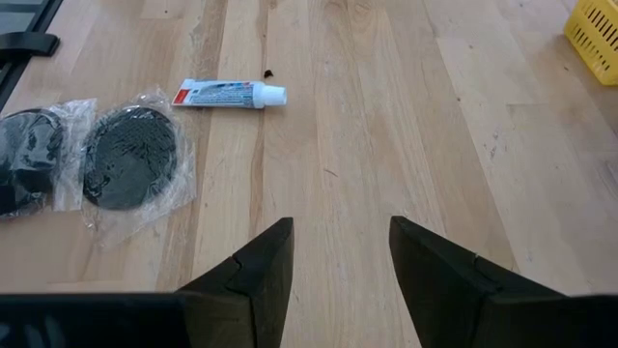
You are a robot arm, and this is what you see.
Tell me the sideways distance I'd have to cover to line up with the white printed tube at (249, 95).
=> left: 6.6 cm
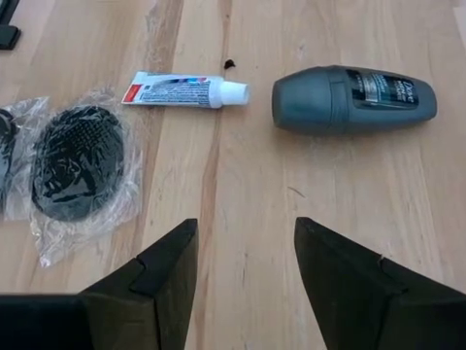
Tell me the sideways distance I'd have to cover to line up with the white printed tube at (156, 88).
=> left: 6.0 cm
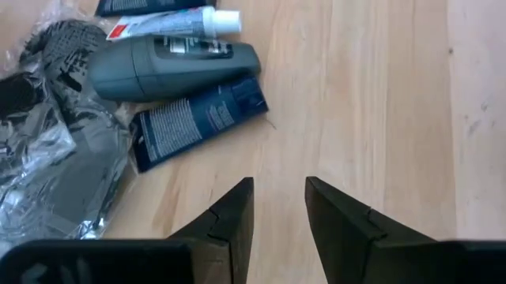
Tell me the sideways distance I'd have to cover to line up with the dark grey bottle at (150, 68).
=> left: 7.5 cm
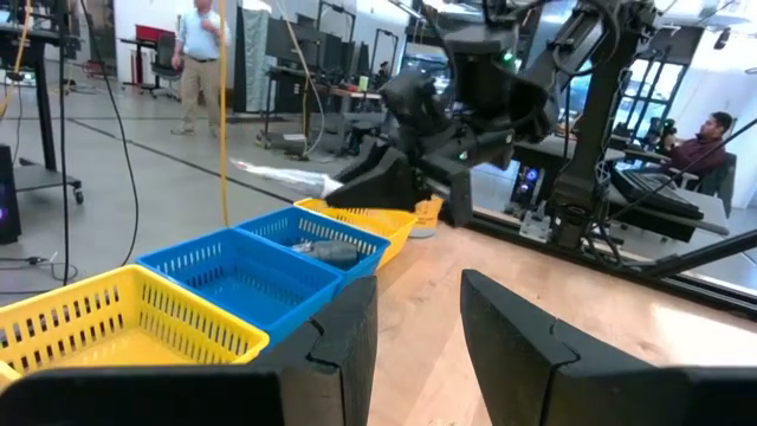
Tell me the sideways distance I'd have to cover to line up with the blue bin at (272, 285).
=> left: 12.9 cm
